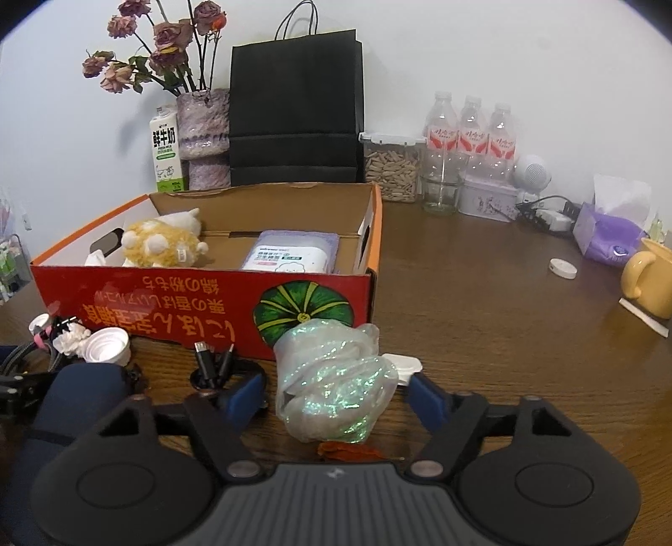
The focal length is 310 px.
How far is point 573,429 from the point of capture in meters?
0.06

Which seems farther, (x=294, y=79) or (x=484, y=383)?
(x=294, y=79)

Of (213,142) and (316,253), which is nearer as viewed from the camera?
(316,253)

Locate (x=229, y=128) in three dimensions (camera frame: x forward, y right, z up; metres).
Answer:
(0.519, -0.212, 0.344)

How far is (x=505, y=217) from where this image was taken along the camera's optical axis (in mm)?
483

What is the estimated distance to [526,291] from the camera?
0.942 feet

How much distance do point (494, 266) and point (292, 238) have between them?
0.774 ft

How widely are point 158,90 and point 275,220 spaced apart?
63.5 centimetres

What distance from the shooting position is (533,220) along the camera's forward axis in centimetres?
49.3

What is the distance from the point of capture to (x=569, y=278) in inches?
12.33

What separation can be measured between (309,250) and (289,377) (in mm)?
134

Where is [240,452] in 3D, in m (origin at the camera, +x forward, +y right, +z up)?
(0.062, -0.021, -0.033)

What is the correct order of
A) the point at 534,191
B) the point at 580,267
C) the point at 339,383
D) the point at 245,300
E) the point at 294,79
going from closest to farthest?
the point at 339,383 → the point at 245,300 → the point at 580,267 → the point at 294,79 → the point at 534,191

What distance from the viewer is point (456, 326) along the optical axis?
0.24 meters

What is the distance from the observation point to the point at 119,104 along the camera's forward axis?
0.60 m

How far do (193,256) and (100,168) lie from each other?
0.85 metres

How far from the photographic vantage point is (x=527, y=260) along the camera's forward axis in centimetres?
35.5

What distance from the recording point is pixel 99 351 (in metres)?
0.18

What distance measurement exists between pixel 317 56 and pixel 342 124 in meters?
0.14

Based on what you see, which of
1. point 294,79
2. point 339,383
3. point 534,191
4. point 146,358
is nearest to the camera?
point 339,383

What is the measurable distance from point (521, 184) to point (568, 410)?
0.51 m

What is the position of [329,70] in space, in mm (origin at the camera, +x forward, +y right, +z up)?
(428, -12, 400)

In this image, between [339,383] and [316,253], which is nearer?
[339,383]
